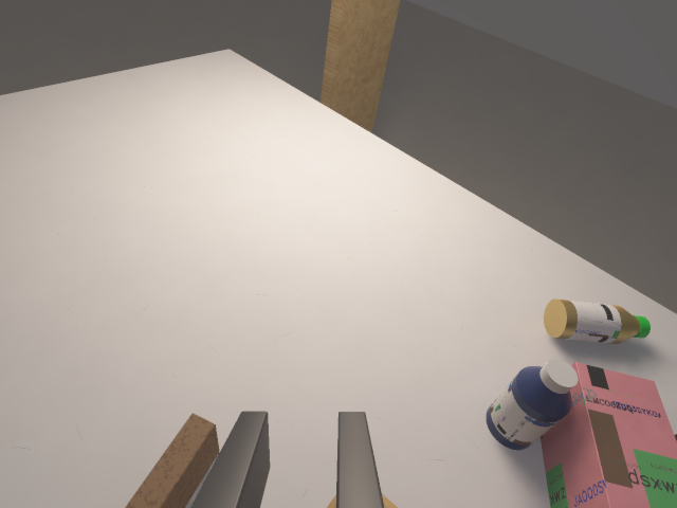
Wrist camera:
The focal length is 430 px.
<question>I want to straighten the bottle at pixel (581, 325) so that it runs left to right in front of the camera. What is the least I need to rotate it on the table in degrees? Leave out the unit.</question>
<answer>1</answer>
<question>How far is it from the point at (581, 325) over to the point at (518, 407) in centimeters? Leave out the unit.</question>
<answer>19.4</answer>
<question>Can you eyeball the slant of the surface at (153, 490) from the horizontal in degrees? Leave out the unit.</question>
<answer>0</answer>
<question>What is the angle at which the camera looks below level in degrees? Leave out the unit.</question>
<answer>45</answer>
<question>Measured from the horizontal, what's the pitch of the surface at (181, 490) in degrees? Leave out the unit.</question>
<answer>90</answer>
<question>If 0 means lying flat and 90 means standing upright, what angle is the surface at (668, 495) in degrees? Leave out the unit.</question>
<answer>0</answer>
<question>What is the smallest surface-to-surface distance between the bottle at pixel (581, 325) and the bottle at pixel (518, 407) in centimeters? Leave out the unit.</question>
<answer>11.9</answer>
